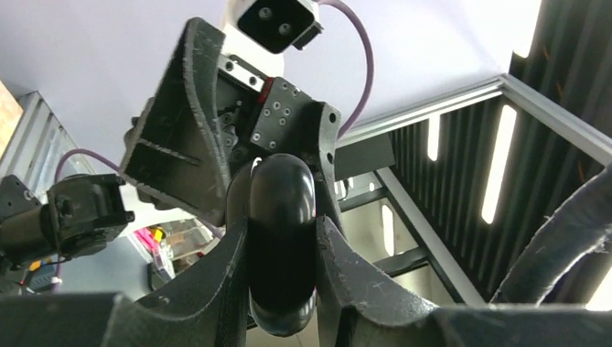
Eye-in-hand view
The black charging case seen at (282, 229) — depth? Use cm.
~12.9 centimeters.
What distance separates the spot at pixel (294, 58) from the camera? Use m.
~0.747 meters.
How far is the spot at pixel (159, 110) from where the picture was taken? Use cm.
~21.6 centimeters.
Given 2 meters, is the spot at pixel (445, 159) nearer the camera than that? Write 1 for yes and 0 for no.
0
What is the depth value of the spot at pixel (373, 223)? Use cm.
~494.4 centimeters.
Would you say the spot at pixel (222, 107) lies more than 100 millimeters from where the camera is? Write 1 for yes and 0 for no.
1
